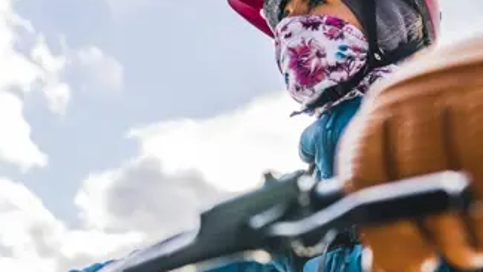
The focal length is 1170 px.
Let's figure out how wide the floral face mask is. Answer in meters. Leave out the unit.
0.16
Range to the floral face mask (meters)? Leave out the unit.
1.74
